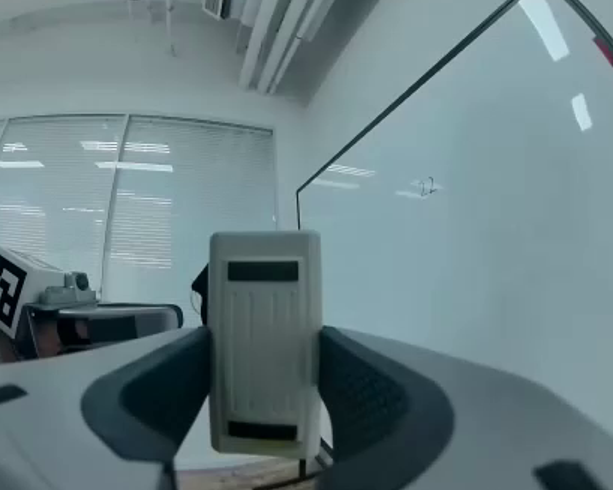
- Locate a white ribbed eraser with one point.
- x=264, y=337
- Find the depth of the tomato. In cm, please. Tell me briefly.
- I don't see a tomato.
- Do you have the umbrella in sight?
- Nope.
